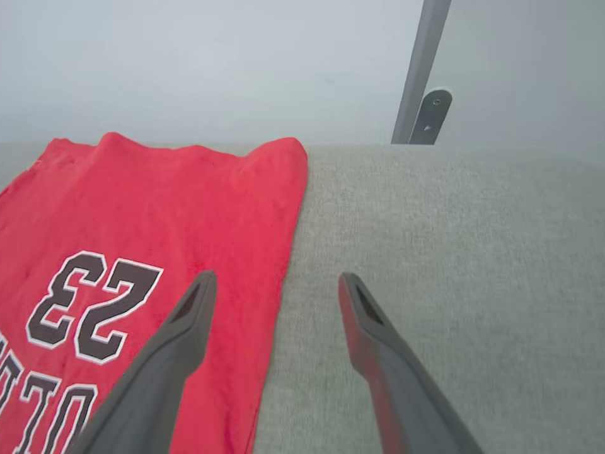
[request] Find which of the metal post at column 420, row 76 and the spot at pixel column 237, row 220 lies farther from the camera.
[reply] The metal post at column 420, row 76.
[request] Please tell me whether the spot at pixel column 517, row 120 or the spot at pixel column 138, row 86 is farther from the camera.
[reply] The spot at pixel column 517, row 120.
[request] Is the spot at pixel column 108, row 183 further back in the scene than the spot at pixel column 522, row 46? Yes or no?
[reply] No.
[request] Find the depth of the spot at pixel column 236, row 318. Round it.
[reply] 0.23 m.
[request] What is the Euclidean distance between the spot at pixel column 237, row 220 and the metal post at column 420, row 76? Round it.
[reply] 0.33 m.
